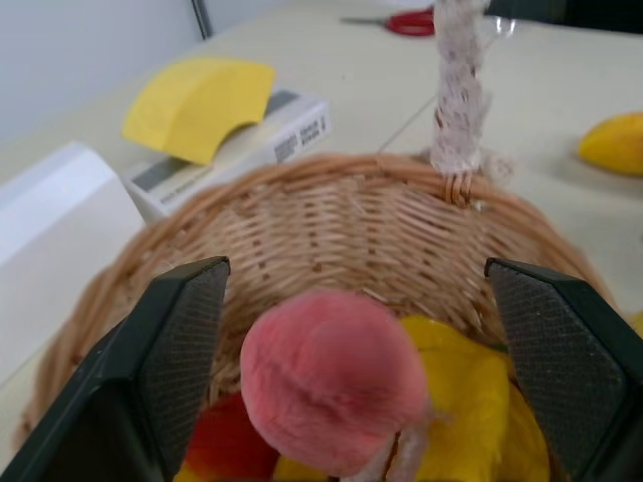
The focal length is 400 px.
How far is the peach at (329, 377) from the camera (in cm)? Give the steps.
Actual size ≈ 6.2 cm
Opposite edges: (260, 434), (398, 321)
Size in pixels = √((398 − 260)² + (434 − 321)²) = 178 px
Depth = focal length × actual size ÷ size in pixels = 400 × 6.2 ÷ 178 = 13.9 cm
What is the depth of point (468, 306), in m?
0.202
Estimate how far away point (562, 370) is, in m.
0.072
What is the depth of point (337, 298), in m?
0.153
